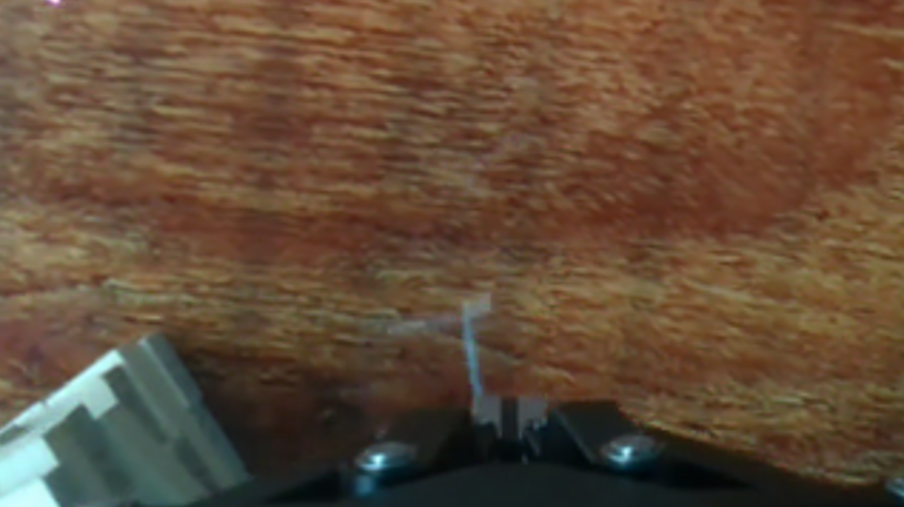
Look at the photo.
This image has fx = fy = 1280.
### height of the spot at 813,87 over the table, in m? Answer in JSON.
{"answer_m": 0.000}

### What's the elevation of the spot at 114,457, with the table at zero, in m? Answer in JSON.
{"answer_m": 0.065}

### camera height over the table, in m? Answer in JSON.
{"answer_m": 0.390}

